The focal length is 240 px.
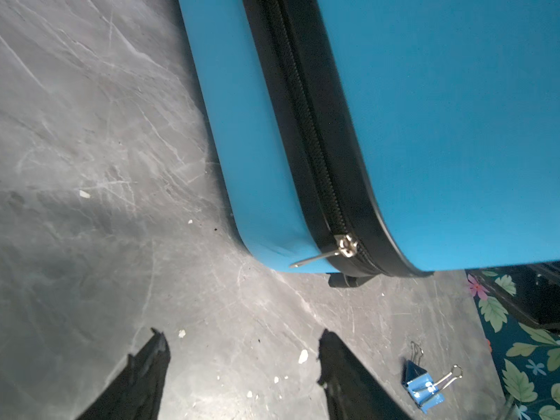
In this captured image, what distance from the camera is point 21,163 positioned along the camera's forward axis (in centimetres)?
11.1

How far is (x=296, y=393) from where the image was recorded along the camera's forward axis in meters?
0.20

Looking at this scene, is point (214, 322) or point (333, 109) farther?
point (214, 322)

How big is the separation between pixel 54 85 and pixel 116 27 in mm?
76

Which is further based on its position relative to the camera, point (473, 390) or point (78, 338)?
point (473, 390)

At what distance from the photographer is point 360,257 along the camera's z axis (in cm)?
12.6

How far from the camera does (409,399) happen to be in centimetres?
32.3

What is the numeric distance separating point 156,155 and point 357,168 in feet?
0.47

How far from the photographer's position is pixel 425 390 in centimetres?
32.2

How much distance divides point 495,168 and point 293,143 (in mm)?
78

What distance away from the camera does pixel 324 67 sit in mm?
110

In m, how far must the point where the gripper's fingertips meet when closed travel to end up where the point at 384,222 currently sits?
0.08

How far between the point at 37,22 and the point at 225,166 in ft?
0.49

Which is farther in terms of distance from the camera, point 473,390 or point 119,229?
point 473,390

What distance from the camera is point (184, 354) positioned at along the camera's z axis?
0.15 metres

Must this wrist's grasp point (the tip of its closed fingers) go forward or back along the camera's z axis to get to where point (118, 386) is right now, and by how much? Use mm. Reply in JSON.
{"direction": "back", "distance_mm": 33}

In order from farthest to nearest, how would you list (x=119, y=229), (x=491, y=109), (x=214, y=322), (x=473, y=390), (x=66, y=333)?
(x=473, y=390), (x=214, y=322), (x=119, y=229), (x=66, y=333), (x=491, y=109)

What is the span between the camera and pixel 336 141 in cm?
11.3

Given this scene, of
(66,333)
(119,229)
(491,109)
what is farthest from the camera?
(119,229)

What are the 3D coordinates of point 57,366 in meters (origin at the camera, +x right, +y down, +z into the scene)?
(-0.112, 0.074, 0.102)

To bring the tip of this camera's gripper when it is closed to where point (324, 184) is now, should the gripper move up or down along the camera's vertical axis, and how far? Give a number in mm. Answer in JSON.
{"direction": "up", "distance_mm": 64}

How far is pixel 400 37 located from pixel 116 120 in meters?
0.17

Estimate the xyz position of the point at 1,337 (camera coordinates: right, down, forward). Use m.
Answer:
(-0.130, 0.056, 0.091)

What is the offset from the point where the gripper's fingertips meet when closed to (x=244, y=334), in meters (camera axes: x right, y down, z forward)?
(-0.015, 0.040, 0.088)

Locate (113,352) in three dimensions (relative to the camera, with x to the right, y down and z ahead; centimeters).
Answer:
(-9.4, 7.6, 12.0)

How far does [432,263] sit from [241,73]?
145 millimetres

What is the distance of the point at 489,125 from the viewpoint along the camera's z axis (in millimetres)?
83
